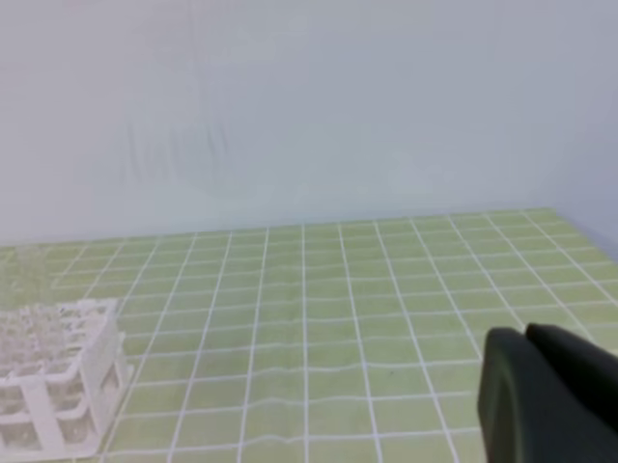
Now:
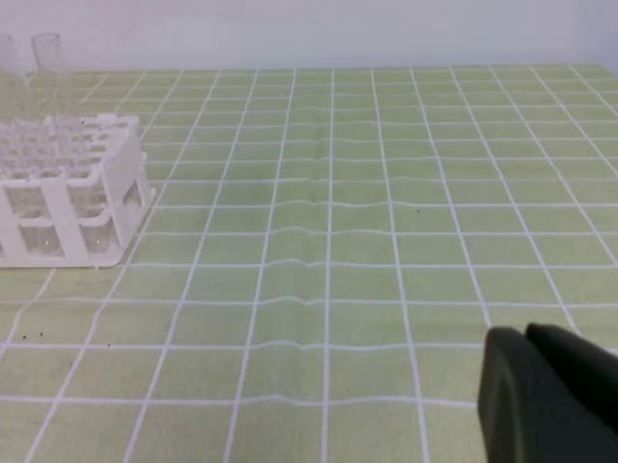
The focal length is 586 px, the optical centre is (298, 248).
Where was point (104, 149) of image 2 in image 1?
[83, 337]
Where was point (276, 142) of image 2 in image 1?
[251, 305]
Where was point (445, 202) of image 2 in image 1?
[417, 360]
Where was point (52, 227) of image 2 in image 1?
[30, 422]
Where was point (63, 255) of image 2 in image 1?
[40, 448]
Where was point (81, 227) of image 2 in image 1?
[59, 420]
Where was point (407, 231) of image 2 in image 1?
[382, 395]
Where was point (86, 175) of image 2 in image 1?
[64, 369]
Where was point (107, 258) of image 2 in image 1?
[85, 448]
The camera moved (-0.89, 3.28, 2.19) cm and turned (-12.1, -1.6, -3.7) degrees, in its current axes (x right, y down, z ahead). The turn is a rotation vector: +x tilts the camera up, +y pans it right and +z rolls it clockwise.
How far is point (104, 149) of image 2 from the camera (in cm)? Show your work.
Same point in image 1: (83, 337)
Lens distortion: small
With the camera's turn undone = (83, 337) rotated by (12.1, 1.6, 3.7) degrees = (102, 199)
Parallax in y = 199 - 149 = 50 px
Pixels from centre = 199 - 248 = -49 px
Depth = (focal length × move down - pixels from centre × move ahead) / parallax = (586 × 3.28 - (-49) × 2.19) / 50 = (1922.08 - (-107.31)) / 50 = 2029.39 / 50 = 40.6 cm
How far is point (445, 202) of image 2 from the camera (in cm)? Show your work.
Same point in image 1: (417, 360)
Lens distortion: small
With the camera's turn undone = (417, 360) rotated by (12.1, 1.6, 3.7) degrees = (428, 243)
Parallax in y = 243 - 202 = 41 px
Pixels from centre = 243 - 248 = -5 px
Depth = (focal length × move down - pixels from centre × move ahead) / parallax = (586 × 3.28 - (-5) × 2.19) / 41 = (1922.08 - (-10.95)) / 41 = 1933.03 / 41 = 47.1 cm
